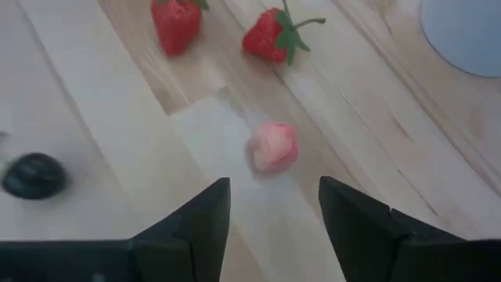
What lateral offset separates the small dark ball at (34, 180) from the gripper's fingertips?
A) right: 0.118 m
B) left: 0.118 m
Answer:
B
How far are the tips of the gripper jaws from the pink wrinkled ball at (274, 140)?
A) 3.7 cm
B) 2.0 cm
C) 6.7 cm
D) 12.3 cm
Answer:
A
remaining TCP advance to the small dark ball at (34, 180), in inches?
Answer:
0.6 in
